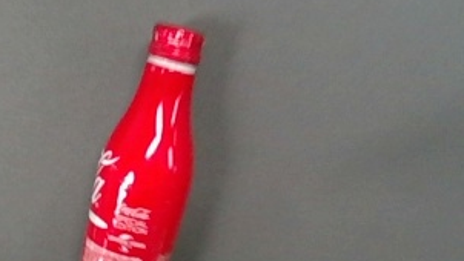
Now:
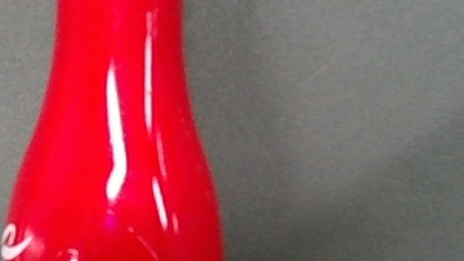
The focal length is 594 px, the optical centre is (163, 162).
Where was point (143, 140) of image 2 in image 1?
[169, 130]
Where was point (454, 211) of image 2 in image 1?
[298, 184]
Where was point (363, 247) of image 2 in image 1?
[255, 193]
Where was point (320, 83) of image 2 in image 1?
[249, 115]
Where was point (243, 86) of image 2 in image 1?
[214, 110]
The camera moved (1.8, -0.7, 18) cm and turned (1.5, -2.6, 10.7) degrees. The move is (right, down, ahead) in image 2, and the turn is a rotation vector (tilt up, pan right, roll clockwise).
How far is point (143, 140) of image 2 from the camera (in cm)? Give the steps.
In image 1: (169, 130)
Lens distortion: small
Without the rotation = (169, 130) rotated by (-1.5, 2.6, -10.7) degrees = (191, 142)
Parallax in x = 191 - 143 = 48 px
Pixels from centre = 191 - 163 = 28 px
Depth = (focal length * move right - pixels from centre * move ahead) / parallax = (594 * 1.8 - 28 * 18) / 48 = (1069.2 - 504) / 48 = 565.2 / 48 = 11.8 cm
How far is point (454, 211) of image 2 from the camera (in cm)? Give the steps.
In image 1: (298, 184)
Lens distortion: small
Without the rotation = (298, 184) rotated by (-1.5, 2.6, -10.7) degrees = (330, 172)
Parallax in x = 330 - 454 = -124 px
Pixels from centre = 330 - 163 = 167 px
Depth = (focal length * move right - pixels from centre * move ahead) / parallax = (594 * 1.8 - 167 * 18) / (-124) = (1069.2 - 3006) / (-124) = -1936.8 / (-124) = 15.6 cm
